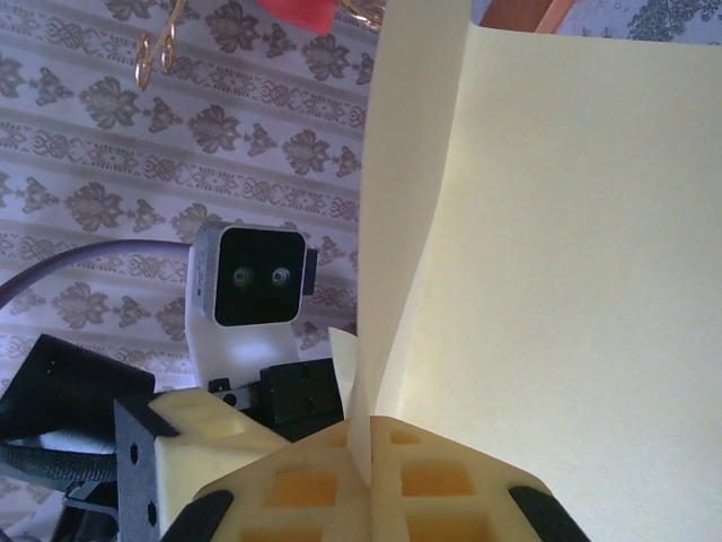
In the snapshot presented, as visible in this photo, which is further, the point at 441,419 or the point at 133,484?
the point at 441,419

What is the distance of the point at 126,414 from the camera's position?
129mm

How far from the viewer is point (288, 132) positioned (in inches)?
25.79

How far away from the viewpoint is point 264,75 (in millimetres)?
633

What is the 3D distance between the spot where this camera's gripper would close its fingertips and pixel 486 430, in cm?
11.8

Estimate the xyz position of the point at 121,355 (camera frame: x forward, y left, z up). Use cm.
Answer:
(63.7, 35.4, -12.3)

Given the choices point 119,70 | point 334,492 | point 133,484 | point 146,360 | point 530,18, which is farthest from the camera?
point 146,360

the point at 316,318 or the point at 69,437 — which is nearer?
the point at 69,437

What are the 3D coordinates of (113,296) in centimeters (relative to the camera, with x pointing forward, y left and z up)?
(61.9, 35.5, -3.6)

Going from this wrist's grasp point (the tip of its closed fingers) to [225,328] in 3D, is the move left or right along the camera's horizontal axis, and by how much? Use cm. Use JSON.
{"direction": "left", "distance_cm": 6.1}

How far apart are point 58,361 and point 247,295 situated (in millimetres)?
95

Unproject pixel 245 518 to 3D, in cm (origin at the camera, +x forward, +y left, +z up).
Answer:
(5.6, 1.5, -3.2)

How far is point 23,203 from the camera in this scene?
0.578 metres

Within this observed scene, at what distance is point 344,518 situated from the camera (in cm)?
5.7

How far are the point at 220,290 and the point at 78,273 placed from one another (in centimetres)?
54.1

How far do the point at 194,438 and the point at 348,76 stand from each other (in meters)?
0.644

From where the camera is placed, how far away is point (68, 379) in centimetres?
19.6

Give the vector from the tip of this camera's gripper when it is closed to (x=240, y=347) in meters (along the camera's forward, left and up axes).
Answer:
(0.098, 0.055, 0.002)

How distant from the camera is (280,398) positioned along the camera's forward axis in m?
0.182

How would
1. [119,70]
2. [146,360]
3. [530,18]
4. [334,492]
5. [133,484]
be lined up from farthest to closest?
[146,360]
[119,70]
[530,18]
[133,484]
[334,492]

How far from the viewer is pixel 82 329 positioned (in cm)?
61.5

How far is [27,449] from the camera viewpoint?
0.190 meters

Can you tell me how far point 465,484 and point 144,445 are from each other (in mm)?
91

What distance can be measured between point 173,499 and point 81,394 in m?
0.120

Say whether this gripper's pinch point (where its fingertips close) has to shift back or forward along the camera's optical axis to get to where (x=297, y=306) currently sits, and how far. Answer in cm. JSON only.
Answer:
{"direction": "forward", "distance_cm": 10.7}

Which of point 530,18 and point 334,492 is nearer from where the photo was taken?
point 334,492

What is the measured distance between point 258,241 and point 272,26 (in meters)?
0.559
